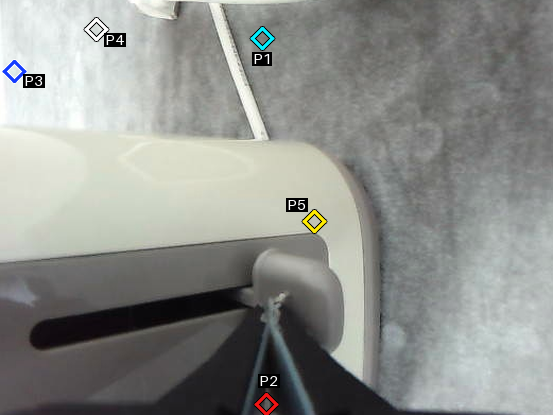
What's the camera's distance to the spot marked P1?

25 cm from the camera.

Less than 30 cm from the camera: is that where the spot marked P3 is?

no

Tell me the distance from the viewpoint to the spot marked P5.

The spot marked P5 sits about 16 cm away.

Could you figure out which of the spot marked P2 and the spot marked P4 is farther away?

The more distant is the spot marked P4.

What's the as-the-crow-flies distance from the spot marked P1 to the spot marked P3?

Best guess: 66 cm.

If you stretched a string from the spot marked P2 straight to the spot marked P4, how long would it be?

Just about 44 cm.

